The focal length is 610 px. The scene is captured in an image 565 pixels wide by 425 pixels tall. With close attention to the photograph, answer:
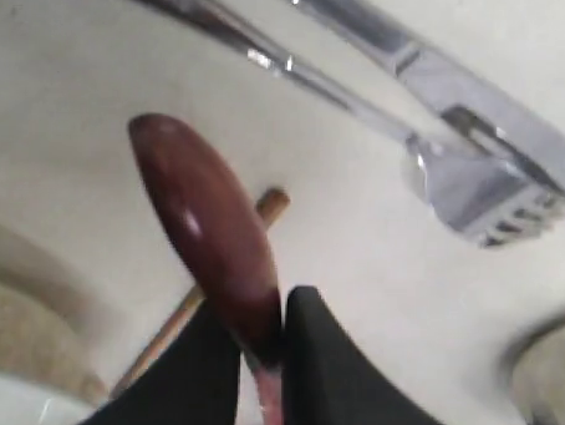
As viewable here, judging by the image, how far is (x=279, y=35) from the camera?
14.3 centimetres

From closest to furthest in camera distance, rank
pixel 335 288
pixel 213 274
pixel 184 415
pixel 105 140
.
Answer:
pixel 184 415, pixel 213 274, pixel 105 140, pixel 335 288

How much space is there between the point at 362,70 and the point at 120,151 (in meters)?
0.066

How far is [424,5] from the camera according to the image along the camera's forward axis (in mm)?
147

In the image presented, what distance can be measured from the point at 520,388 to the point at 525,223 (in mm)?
75

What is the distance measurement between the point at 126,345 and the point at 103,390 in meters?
0.046

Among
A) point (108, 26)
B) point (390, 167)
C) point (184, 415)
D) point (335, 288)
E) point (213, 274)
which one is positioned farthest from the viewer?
point (335, 288)

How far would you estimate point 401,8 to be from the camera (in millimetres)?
146

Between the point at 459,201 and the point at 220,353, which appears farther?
the point at 459,201

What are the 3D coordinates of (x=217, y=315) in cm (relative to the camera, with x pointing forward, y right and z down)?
(10.0, -1.1, 1.7)

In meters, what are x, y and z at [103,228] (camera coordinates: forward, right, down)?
(0.173, -0.051, 0.005)

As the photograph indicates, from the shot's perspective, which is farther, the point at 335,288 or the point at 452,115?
the point at 335,288

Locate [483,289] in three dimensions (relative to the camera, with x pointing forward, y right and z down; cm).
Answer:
(23.4, 7.4, 2.8)

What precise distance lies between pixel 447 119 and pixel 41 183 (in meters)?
0.111

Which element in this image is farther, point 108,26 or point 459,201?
point 459,201

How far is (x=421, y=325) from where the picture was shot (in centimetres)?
24.3

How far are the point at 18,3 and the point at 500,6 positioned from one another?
0.369ft

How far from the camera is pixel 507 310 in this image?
0.810ft

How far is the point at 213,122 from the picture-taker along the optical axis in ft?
0.514

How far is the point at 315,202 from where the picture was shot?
0.185 meters

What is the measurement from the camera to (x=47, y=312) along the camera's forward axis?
0.180 meters

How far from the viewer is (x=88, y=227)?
0.172 meters

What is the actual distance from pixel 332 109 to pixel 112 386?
13.3 cm
